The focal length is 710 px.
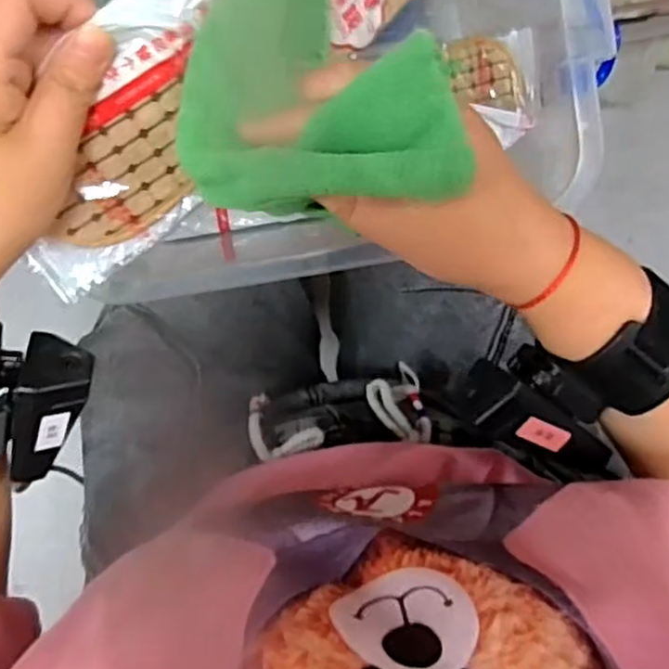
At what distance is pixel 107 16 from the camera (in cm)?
25.4

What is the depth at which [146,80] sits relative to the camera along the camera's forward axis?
11.00 inches

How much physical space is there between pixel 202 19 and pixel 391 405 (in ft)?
0.853

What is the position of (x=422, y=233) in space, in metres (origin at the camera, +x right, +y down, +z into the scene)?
(0.035, -0.041, 0.286)

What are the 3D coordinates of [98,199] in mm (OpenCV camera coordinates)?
(-104, -59, 302)

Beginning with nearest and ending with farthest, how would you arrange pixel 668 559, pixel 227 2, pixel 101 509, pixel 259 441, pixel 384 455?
pixel 668 559
pixel 227 2
pixel 384 455
pixel 259 441
pixel 101 509

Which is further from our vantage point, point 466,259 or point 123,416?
point 123,416

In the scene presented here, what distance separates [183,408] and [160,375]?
28mm

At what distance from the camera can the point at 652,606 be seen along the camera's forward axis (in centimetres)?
23.0

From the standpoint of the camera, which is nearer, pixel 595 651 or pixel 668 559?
pixel 595 651

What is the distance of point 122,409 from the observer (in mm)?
498

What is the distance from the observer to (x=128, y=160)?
0.295 meters

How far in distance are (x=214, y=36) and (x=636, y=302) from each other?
0.684 feet

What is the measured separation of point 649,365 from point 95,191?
0.246m

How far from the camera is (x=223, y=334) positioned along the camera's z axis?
50.9 cm

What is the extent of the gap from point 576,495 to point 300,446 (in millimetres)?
187

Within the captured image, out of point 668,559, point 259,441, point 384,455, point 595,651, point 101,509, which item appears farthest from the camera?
point 101,509

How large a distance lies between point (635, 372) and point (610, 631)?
0.394 feet

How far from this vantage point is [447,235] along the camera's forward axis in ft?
0.936

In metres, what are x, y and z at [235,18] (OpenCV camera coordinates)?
(-0.041, -0.132, 0.281)

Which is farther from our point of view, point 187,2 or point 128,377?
point 128,377

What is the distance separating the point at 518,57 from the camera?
0.413 m

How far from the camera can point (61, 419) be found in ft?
1.013
